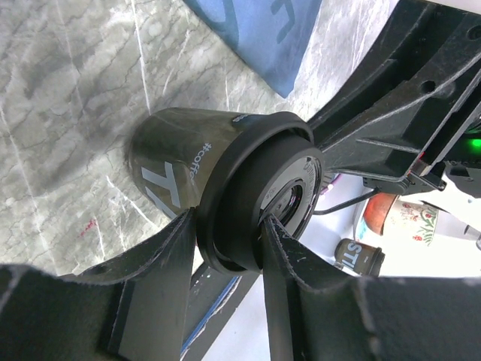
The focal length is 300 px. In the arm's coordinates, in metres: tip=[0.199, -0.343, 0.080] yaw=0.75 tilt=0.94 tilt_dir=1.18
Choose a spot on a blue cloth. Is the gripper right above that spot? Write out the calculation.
Blue cloth: at (267, 31)
Where the gripper would land: (140, 171)
Offset right in the picture ≈ 0.134 m
Offset up in the picture ≈ 0.075 m
Picture right, in the arm's axes = (cos(yaw), sin(yaw)) = (cos(0.75), sin(0.75)) = (0.732, 0.682)
Picture up, in the arm's axes = (-sin(yaw), cos(yaw)) = (-0.682, 0.732)
Move = offset right · picture right + offset up · picture up = 0.134 · (0.732, 0.682) + 0.075 · (-0.682, 0.732) = (0.047, 0.146) m
New position = tip + move = (0.199, -0.343) + (0.047, 0.146) = (0.246, -0.197) m
Distance to move = √(0.047² + 0.146²) = 0.153 m
Lined up (within 0.02 m)? 0.153 ≥ 0.02, so no
